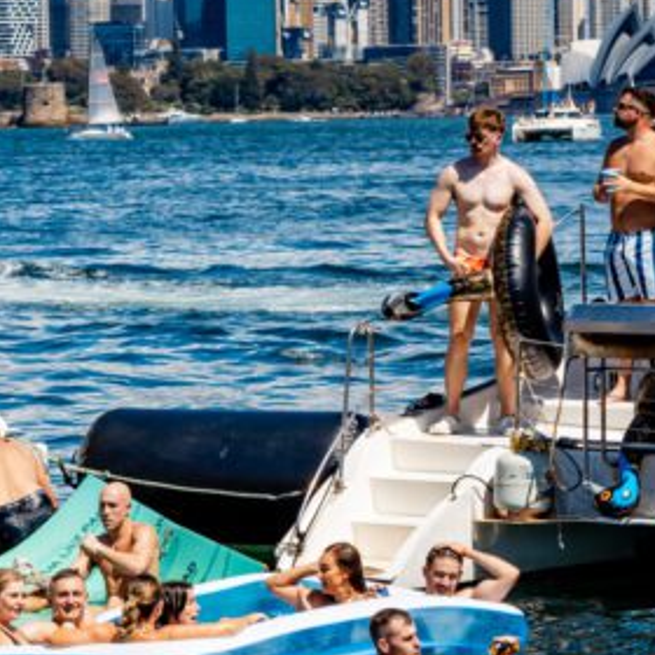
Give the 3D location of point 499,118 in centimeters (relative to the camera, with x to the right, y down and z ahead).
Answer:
(118, -144, 1947)

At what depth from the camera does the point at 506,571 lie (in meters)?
17.6

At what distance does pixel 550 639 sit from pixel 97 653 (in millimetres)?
3548

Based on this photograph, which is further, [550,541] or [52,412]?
[52,412]

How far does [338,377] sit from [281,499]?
16084 mm

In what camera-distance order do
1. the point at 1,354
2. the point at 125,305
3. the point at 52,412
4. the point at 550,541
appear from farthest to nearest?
1. the point at 125,305
2. the point at 1,354
3. the point at 52,412
4. the point at 550,541

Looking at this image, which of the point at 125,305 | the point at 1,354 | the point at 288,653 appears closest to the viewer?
the point at 288,653

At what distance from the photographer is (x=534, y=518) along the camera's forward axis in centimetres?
1900

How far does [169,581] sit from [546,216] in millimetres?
3861

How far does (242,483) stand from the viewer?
20827mm

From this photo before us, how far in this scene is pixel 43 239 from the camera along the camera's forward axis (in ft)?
225

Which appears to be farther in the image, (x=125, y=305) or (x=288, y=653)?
(x=125, y=305)

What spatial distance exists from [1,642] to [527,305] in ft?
16.4

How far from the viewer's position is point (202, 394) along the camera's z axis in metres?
34.5

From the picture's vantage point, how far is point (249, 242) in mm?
64883

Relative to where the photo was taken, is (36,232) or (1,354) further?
(36,232)

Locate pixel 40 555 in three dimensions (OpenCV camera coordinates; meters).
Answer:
(-1.93, 1.53, 18.64)

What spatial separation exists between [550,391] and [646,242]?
138 cm

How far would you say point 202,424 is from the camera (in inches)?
849

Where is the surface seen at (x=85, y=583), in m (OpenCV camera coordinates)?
(-1.52, 1.61, 17.40)

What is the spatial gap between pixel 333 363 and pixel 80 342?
5.09 metres

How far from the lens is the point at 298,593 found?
1741cm

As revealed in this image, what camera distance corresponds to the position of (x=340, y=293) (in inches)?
1978
